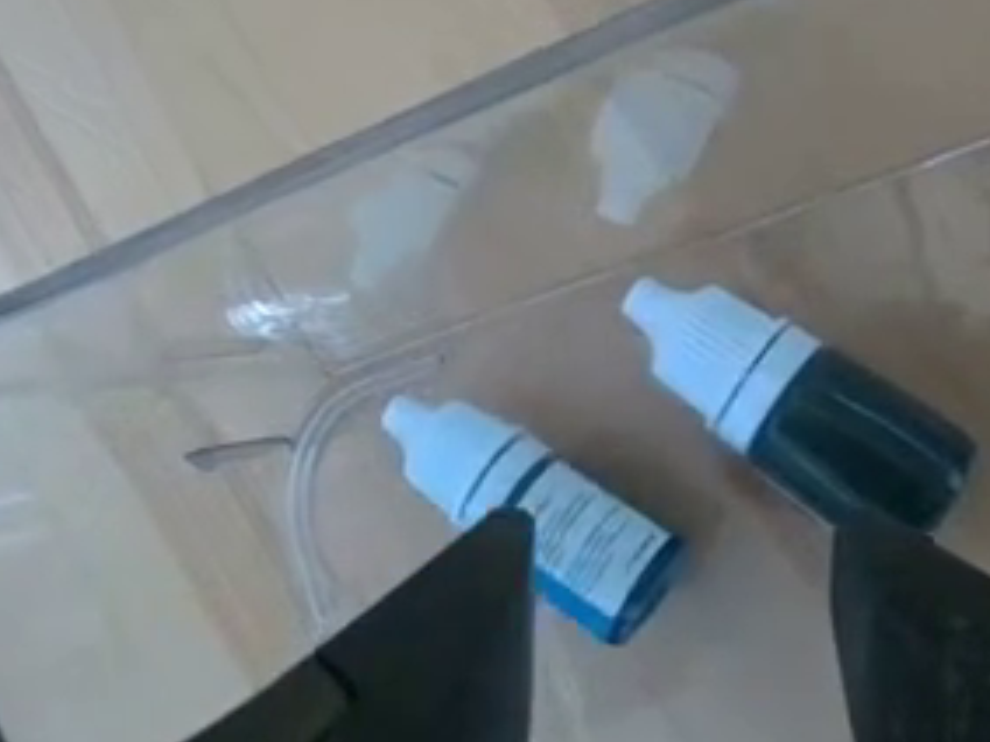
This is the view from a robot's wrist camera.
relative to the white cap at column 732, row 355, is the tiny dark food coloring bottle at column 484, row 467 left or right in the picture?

Left.

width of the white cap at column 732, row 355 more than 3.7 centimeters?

No.

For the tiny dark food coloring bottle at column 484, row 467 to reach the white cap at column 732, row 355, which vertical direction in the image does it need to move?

Up.

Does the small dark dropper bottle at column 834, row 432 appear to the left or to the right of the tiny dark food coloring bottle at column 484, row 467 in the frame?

Right.

